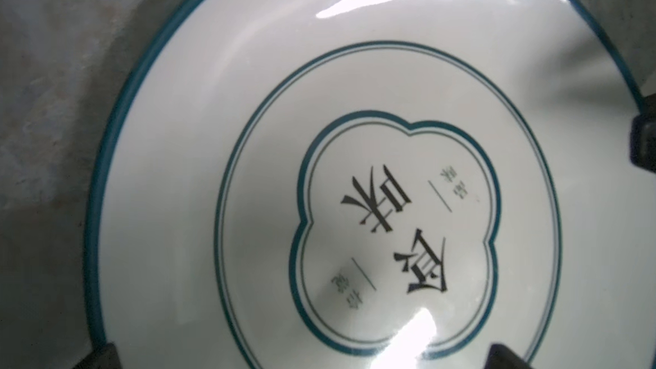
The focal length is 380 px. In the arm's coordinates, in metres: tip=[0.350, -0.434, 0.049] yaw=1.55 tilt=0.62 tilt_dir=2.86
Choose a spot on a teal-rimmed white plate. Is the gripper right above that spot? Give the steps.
Teal-rimmed white plate: at (370, 194)
Where the gripper would land: (279, 321)
Gap right in the picture ≈ 0.033 m
Gap up in the picture ≈ 0.040 m
Picture right, in the arm's axes = (cos(yaw), sin(yaw)) = (cos(1.55), sin(1.55)) = (0.021, 1.000)
Picture up, in the arm's axes = (-sin(yaw), cos(yaw)) = (-1.000, 0.021)
Move = gap right × picture right + gap up × picture up = 0.033 × (0.021, 1.000) + 0.040 × (-1.000, 0.021) = (-0.039, 0.034) m
New position = tip + move = (0.350, -0.434) + (-0.039, 0.034) = (0.311, -0.400) m
Length of the move = √((-0.039)² + 0.034²) = 0.052 m
Lined up (within 0.02 m)? 0.052 ≥ 0.02, so no
